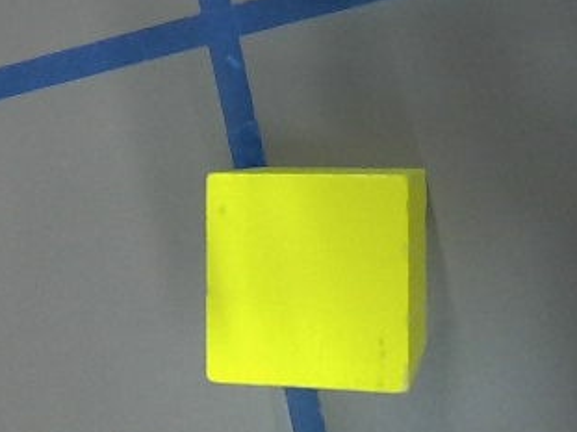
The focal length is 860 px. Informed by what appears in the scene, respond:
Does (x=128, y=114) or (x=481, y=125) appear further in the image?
(x=128, y=114)

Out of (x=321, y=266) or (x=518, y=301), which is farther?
(x=518, y=301)

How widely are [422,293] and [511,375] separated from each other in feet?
0.13

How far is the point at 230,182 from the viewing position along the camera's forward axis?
21.0 centimetres

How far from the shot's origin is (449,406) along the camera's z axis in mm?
250

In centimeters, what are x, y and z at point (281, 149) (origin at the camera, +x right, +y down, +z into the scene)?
(-0.2, -2.0, 25.7)

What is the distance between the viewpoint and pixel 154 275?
26.9 cm

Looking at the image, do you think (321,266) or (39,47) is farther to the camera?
(39,47)

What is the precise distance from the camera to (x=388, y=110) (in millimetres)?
248

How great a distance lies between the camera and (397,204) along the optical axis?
200 mm

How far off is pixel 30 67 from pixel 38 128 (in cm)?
1.9

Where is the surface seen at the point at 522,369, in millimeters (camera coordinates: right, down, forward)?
(66, 44, 244)

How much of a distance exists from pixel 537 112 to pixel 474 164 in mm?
23

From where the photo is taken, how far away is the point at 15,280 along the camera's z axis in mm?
280

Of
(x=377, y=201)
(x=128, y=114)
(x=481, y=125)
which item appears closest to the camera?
(x=377, y=201)

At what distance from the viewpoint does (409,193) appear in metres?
0.20

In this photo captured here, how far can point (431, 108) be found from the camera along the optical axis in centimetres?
24.5

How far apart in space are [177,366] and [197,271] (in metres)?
0.03

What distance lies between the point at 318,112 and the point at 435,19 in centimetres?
4.4

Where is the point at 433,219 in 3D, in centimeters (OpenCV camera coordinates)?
(4.2, 0.1, 24.7)

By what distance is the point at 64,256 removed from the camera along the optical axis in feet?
0.90

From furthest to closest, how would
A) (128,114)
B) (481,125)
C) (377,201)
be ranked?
(128,114) > (481,125) > (377,201)
